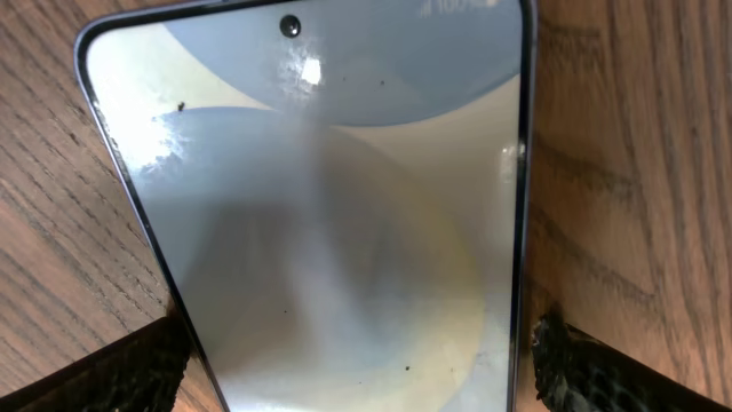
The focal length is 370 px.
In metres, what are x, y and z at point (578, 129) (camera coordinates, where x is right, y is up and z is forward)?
(0.042, 0.015, 0.073)

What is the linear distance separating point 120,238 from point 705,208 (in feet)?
0.43

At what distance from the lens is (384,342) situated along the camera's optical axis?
0.09 meters

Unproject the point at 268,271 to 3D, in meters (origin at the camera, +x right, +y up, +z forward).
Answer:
(-0.020, -0.013, 0.077)

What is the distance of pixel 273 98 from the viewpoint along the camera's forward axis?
6.3cm

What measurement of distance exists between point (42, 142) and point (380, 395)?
9.4cm

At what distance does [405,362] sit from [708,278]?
0.249ft

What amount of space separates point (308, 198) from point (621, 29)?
65 millimetres

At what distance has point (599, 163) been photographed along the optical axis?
76mm

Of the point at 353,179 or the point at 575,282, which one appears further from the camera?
the point at 575,282

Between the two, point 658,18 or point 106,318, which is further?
point 106,318

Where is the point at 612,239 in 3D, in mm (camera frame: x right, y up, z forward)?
(56, -8, 84)

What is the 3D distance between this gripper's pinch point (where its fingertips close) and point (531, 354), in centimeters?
4.5

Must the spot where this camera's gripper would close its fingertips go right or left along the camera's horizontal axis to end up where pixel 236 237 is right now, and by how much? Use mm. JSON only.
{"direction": "left", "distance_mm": 25}

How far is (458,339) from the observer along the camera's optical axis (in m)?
0.08

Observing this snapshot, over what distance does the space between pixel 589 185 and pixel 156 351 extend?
0.10m

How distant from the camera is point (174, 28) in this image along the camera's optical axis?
5.8cm

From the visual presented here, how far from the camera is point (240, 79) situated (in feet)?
0.20

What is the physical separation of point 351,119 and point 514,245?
1.61 inches

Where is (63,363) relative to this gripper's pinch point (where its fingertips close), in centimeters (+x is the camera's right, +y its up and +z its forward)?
(-8.3, -0.9, 0.6)

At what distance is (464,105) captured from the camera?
62 millimetres

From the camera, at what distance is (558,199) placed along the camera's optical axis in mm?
80

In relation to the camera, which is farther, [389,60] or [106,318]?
[106,318]

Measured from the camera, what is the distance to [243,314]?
82 mm
